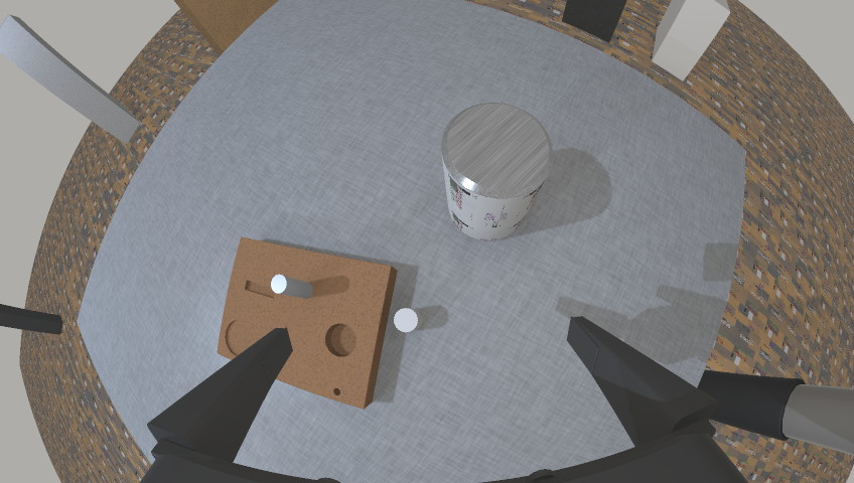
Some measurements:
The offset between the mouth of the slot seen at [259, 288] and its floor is 0.005 metres.
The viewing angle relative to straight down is 16°.
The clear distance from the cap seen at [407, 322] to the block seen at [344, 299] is 0.011 metres.
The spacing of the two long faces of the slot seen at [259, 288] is 0.010 metres.
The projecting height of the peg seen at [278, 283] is 0.047 metres.
